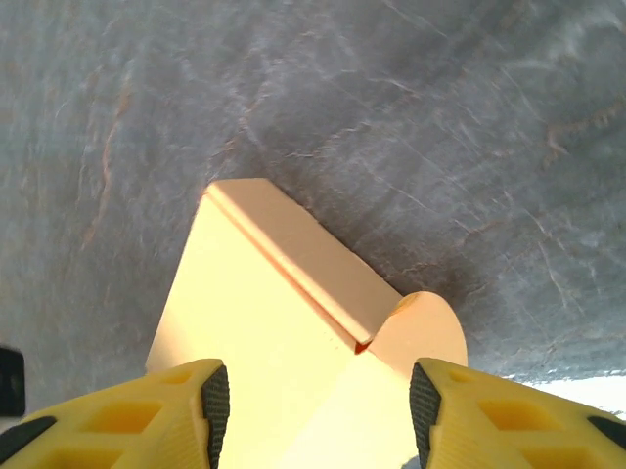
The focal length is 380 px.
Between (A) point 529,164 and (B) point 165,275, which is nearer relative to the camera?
(A) point 529,164

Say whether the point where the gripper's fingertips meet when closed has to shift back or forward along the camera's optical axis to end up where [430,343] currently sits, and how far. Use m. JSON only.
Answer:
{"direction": "forward", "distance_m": 0.053}

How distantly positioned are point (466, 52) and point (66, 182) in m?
0.349

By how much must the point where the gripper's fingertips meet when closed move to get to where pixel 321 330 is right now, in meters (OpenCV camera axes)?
(0.001, 0.003, 0.052)

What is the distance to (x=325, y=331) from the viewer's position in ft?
0.472

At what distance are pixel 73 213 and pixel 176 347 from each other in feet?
0.687

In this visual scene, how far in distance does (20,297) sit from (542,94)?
584 mm

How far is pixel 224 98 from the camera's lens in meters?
0.216

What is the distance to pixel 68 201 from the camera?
35.0 cm

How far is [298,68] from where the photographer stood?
0.607 feet

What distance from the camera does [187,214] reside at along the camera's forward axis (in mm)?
255

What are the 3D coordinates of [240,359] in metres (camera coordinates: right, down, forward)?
(-0.036, 0.061, 0.181)

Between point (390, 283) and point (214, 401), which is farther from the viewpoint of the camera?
point (390, 283)

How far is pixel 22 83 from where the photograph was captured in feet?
1.163

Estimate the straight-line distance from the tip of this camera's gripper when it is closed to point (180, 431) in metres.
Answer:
0.038

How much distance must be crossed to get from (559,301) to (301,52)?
0.507ft

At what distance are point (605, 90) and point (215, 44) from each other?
18.4cm

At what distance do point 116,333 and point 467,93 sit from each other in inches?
13.69

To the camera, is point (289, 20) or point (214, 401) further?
point (289, 20)

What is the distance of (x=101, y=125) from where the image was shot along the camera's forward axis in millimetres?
293

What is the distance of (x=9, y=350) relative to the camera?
0.780ft

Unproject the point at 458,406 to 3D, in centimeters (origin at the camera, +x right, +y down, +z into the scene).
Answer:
(2.4, 3.0, 6.6)

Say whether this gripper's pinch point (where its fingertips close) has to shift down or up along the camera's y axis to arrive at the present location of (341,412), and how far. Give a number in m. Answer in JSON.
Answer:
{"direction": "down", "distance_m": 0.036}

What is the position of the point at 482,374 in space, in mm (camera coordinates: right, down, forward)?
(34, 30, 79)

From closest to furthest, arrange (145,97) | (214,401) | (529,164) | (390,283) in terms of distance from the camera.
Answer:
1. (214,401)
2. (529,164)
3. (390,283)
4. (145,97)

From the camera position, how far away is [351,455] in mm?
156

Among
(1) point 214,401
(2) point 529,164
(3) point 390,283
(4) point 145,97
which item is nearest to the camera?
(1) point 214,401
